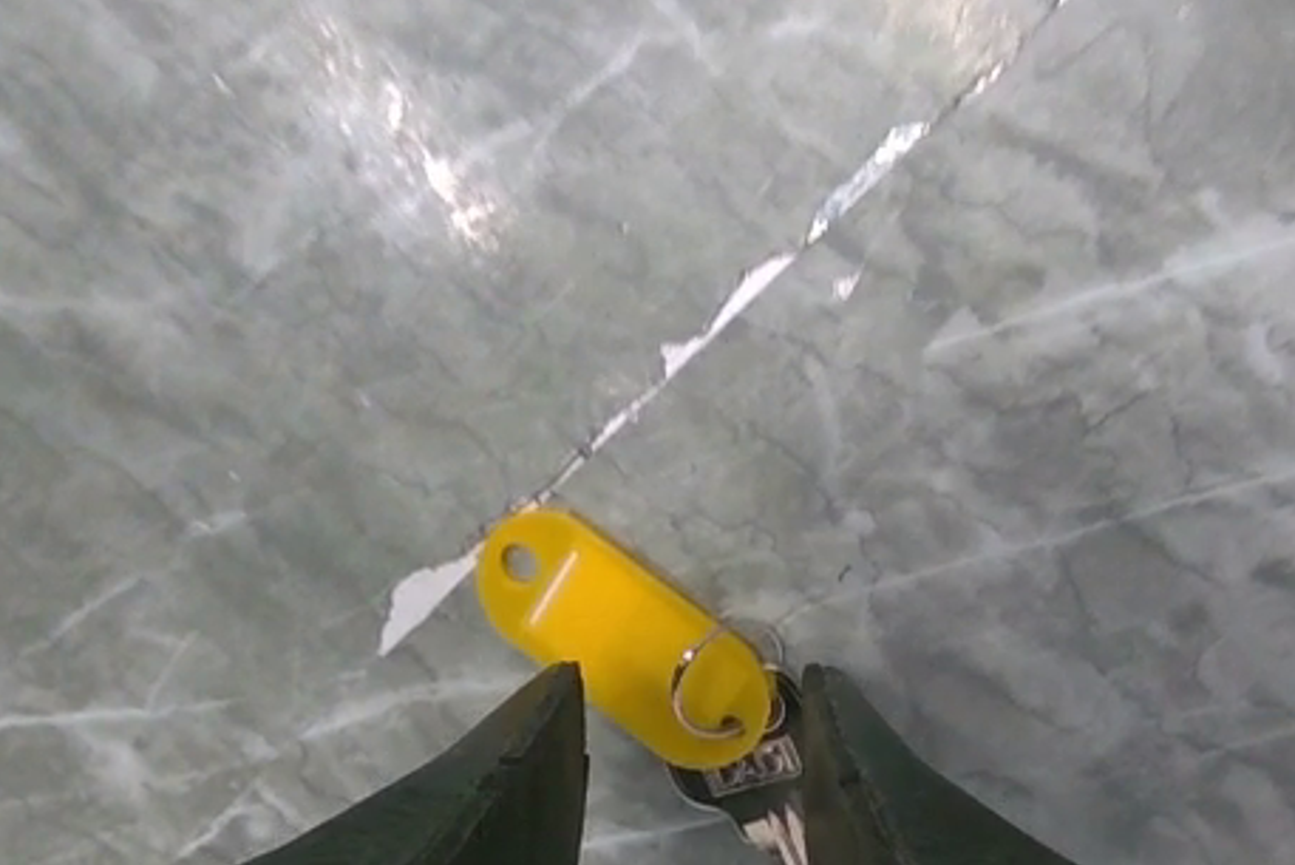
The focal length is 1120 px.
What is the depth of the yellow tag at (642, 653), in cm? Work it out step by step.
Physical span ≈ 4.9 cm
Opposite edges: (489, 536), (757, 740)
Apparent span = sqrt((757 - 489)^2 + (740 - 536)^2) = 337 px
Distance = focal length * physical span / apparent span = 1120 * 4.9 / 337 = 16.3 cm
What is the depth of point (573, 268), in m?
0.152
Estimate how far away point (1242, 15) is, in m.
0.129
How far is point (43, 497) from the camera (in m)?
0.179
